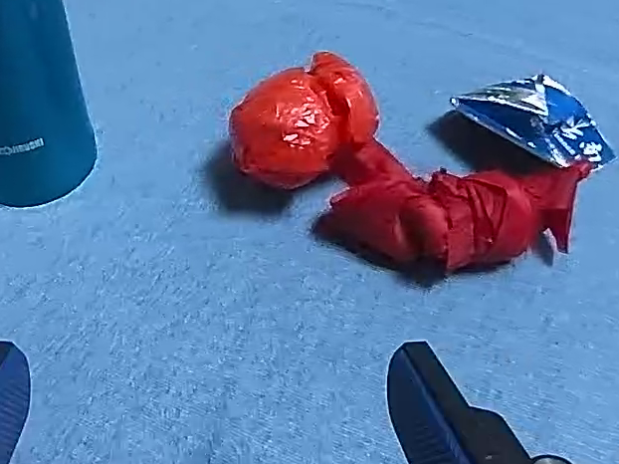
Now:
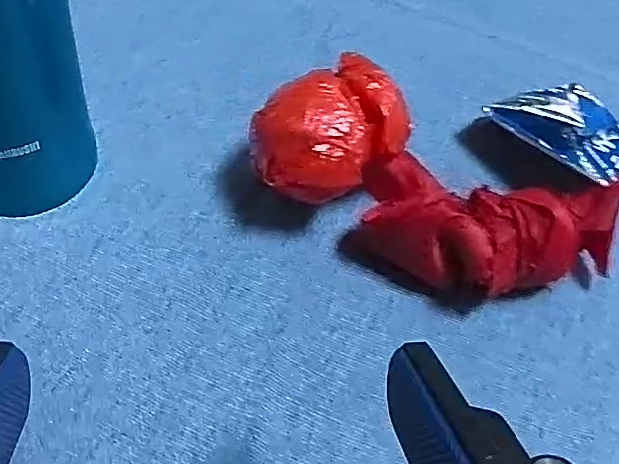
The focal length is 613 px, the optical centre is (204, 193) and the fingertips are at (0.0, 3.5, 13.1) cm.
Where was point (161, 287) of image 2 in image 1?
[152, 265]
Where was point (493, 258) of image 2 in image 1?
[448, 233]
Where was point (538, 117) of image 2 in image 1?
[505, 108]
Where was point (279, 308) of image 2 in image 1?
[256, 281]
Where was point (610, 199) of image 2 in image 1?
[567, 180]
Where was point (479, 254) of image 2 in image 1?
[436, 230]
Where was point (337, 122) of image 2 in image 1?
[304, 114]
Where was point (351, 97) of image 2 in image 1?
[320, 91]
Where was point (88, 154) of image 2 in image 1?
[88, 150]
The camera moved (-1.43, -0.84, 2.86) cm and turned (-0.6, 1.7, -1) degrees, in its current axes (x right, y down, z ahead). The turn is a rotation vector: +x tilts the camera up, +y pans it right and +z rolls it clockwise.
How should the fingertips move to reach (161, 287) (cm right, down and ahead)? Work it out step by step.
Same point in image 1: (152, 265)
Lens distortion: small
Without the rotation = (152, 265) rotated by (0.6, -1.7, 1) degrees = (133, 258)
Disparity in y = 258 − 287 = -29 px
Pixels from centre = 258 − 193 = 65 px
Depth = (focal length × move down − pixels from centre × move ahead) ÷ disparity = (613 × (-0.84) − 65 × 2.86) ÷ (-29) = (-514.92 − 185.9) ÷ (-29) = -700.82 ÷ (-29) = 24.2 cm
Right of the camera = (x − centre x) × depth ÷ focal length = (161 − 204) × 24.2 ÷ 613 = -1.7 cm
Down from the camera = (y − centre y) × depth ÷ focal length = (287 − 193) × 24.2 ÷ 613 = 3.7 cm
Offset = (right, down, depth) − fingertips = (-1.7, 3.7, 24.2) − (0.0, 3.5, 13.1) = (-1.7, 0.2, 11.1) cm
Between the fingers? no
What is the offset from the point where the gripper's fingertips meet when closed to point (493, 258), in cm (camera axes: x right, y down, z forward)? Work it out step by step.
Same point in image 1: (448, 233)
Lens distortion: too large to triangulate
Depth ≈ 20.3 cm
Right of the camera ≈ 10.4 cm
Down from the camera ≈ 2.3 cm
Offset = (right, down, depth) − fingertips = (10.4, 2.3, 20.3) − (0.0, 3.5, 13.1) = (10.4, -1.2, 7.2) cm
Between the fingers? no
